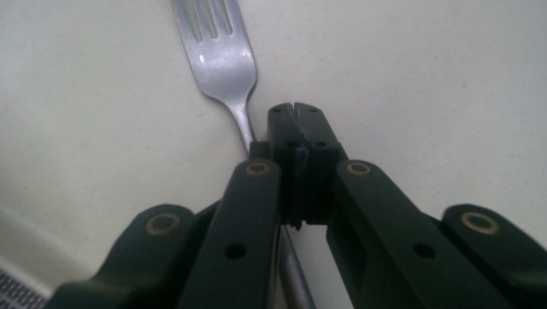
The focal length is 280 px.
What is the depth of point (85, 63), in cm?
10.0
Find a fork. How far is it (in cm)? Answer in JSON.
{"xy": [213, 34], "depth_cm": 10.5}
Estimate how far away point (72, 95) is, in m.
0.099
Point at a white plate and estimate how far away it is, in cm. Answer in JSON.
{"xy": [421, 72], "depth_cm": 11.9}
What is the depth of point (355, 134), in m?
0.115
